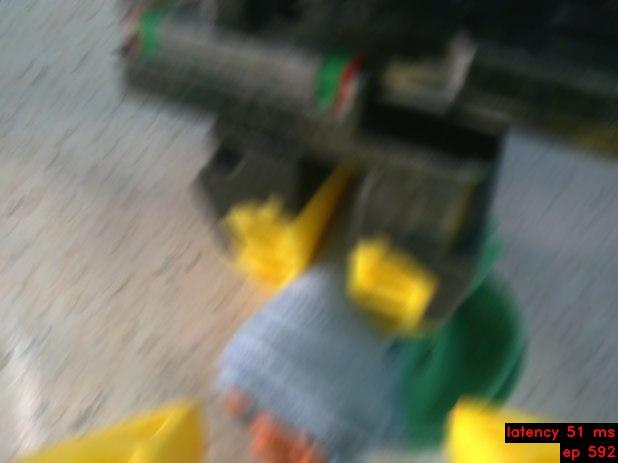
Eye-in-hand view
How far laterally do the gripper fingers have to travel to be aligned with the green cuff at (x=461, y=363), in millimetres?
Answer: right 53
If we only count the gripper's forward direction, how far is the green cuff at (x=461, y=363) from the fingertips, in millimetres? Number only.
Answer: 64
